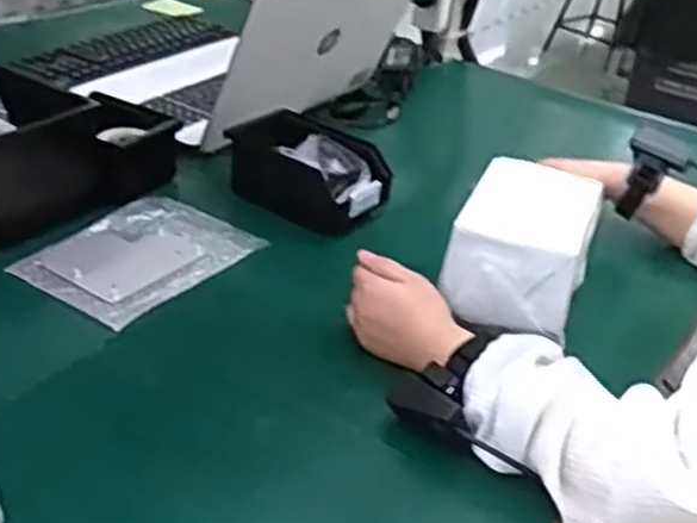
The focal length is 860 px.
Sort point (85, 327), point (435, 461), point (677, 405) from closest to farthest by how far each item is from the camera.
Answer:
point (677, 405)
point (435, 461)
point (85, 327)

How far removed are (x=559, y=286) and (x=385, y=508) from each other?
0.790 feet

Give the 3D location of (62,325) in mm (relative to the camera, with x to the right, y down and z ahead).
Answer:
(-258, 60, 761)

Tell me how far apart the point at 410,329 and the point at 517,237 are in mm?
117

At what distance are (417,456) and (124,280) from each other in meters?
0.34

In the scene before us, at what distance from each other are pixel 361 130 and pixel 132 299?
48.2cm

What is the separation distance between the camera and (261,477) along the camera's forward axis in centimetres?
63.4

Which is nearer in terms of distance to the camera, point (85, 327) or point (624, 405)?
point (624, 405)

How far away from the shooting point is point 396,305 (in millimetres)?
731

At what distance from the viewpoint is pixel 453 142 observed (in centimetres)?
129.6

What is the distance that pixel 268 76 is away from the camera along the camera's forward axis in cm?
104.7

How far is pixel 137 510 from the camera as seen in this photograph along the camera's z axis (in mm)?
587

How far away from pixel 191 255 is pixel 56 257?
5.21 inches

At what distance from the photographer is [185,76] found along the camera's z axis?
1.33m

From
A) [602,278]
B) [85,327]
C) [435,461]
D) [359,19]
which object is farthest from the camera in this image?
[359,19]

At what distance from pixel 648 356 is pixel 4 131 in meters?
0.68

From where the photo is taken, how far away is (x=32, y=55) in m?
1.27

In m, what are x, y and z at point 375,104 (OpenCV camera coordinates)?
(0.037, -0.217, 1.247)

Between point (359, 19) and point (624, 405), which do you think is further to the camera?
point (359, 19)

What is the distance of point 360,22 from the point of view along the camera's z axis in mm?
1169

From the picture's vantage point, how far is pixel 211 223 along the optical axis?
95.3 centimetres

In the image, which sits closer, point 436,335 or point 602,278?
point 436,335

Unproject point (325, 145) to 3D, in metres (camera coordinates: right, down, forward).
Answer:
(-0.027, -0.125, 0.975)
